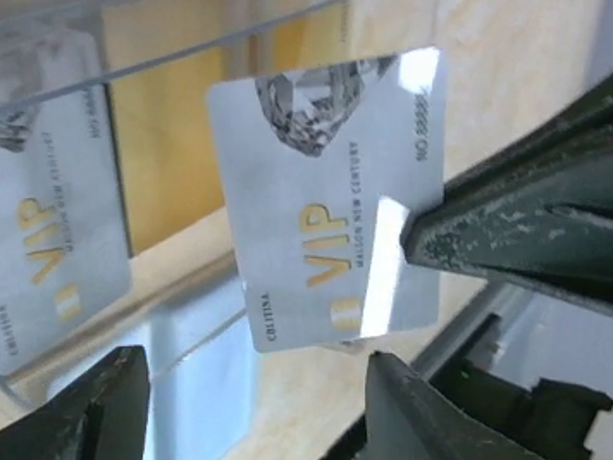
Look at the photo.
Suppose the picture is mirrored left-to-right. Is the pale credit card at [328, 133] then to the right or left of the silver card at [23, 162]?
Left.
If the pale credit card at [328, 133] and the silver card at [23, 162] are sorted by x with reverse=True, which ends up last, the pale credit card at [328, 133] or the silver card at [23, 162]?
The silver card.
